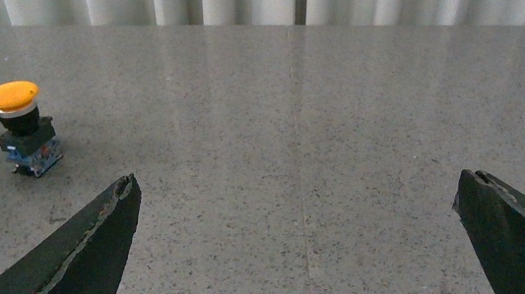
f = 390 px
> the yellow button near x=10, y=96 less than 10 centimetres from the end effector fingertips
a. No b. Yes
a
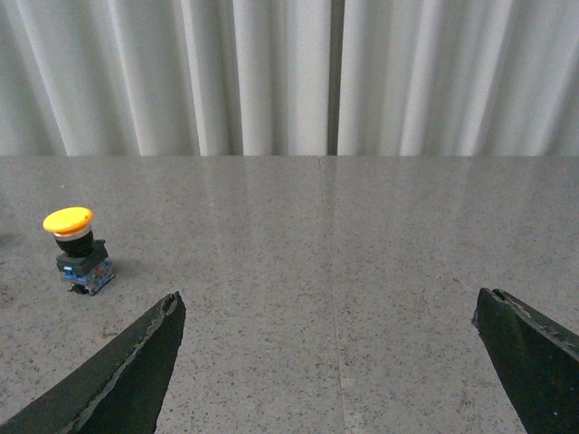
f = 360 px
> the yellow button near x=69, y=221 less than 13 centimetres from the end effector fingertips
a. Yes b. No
b
